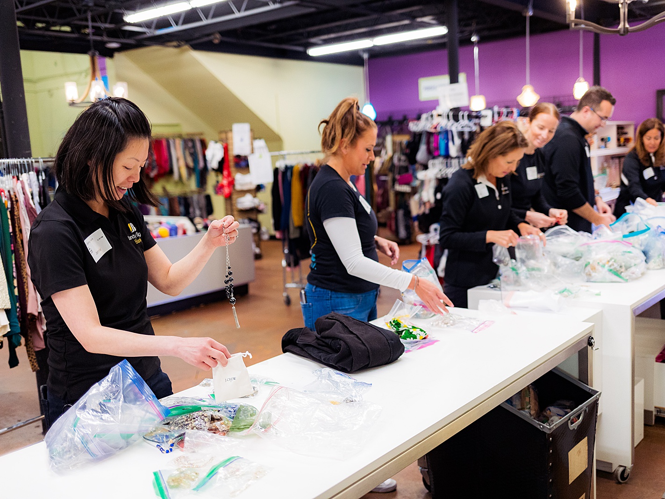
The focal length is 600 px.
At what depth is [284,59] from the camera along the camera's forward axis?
11.8 meters

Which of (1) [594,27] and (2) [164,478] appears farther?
(1) [594,27]

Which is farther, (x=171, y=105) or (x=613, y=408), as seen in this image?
(x=171, y=105)

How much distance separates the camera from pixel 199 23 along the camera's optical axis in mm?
8937

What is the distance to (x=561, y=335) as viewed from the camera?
7.30 feet

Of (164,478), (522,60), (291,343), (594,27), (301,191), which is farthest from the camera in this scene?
(522,60)

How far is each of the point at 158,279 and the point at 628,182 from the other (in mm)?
4871

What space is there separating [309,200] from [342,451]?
4.43 feet

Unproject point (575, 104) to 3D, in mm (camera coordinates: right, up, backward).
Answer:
(4327, 2574, -10670)

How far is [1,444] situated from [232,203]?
748 cm

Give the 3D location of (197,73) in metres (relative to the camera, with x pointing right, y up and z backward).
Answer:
(-2.33, 3.04, -10.52)

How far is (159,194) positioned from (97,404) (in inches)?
361

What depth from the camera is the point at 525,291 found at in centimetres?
274

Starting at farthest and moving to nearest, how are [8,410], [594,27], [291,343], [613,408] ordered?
[8,410], [594,27], [613,408], [291,343]

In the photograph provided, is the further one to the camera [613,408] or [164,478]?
[613,408]

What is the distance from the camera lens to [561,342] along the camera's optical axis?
2153 mm

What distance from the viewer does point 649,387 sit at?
3.18m

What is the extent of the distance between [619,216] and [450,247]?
11.6 ft

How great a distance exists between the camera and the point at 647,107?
9547mm

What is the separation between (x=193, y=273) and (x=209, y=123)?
10286 mm

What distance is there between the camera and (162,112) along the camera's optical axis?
10966mm

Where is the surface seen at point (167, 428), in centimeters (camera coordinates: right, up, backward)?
(-42, -45, -154)

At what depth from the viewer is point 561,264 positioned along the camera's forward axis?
9.80ft
